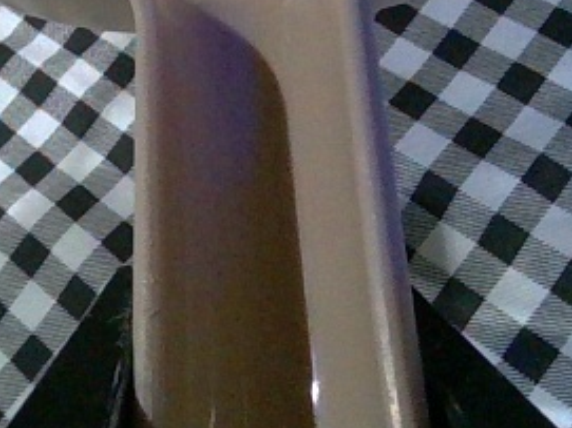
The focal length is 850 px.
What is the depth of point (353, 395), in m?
0.080
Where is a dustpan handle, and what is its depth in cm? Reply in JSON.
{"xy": [267, 251], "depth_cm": 9.5}
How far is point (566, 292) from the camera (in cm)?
19.9
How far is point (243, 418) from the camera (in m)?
0.085
